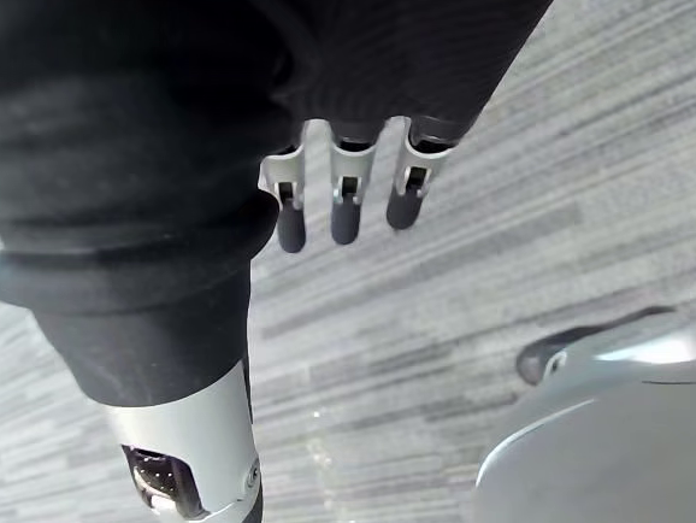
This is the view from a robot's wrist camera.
**Question:** I need the actual distance from the point at column 429, row 317 to the point at column 313, row 291, not the on-screen one.
[1] 8.2 inches
[2] 17.4 inches
**Answer:** [1] 8.2 inches

**Question:** I need the actual distance from the point at column 446, row 218 to the point at column 668, row 107, not the on-screen one.
[1] 19.7 inches
[2] 11.3 inches
[3] 6.5 inches
**Answer:** [2] 11.3 inches

**Question:** I need the actual distance from the point at column 189, row 111 to the point at column 355, row 228, not the on-screen one.
[1] 2.3 inches
[2] 3.6 inches
[3] 5.7 inches
[4] 1.4 inches
**Answer:** [3] 5.7 inches

**Question:** Which of the two, the point at column 668, row 107 or the point at column 189, row 111, is further from the camera?
[1] the point at column 668, row 107
[2] the point at column 189, row 111
**Answer:** [1] the point at column 668, row 107

**Question:** From the camera, how far is the point at column 355, row 228?
[1] 11.2 inches
[2] 7.4 inches
**Answer:** [2] 7.4 inches

**Question:** Camera-to-point at column 313, row 291 range?
[1] 14.0 inches
[2] 25.2 inches
**Answer:** [2] 25.2 inches

